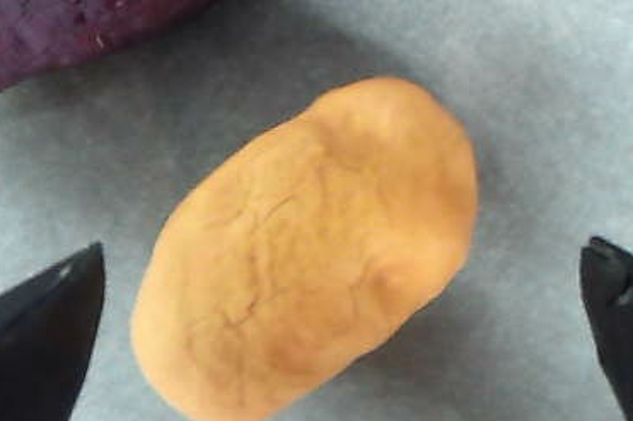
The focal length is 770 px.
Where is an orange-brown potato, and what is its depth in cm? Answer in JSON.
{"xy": [326, 232], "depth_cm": 16.4}
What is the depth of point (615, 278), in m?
0.12
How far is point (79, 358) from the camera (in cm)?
11.8
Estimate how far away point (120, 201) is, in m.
0.24
